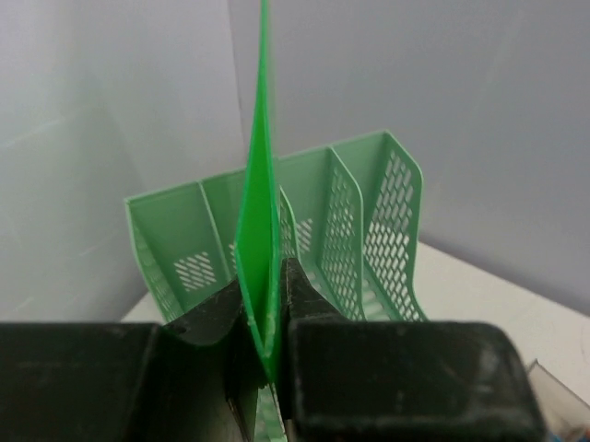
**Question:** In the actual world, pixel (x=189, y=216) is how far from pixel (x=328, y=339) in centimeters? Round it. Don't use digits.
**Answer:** Forty-three centimetres.

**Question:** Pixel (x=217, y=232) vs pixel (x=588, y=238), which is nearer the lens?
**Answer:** Pixel (x=217, y=232).

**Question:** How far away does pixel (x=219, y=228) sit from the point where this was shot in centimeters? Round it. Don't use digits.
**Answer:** Forty-six centimetres.

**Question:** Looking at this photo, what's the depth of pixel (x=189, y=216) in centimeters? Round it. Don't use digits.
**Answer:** Forty-four centimetres.

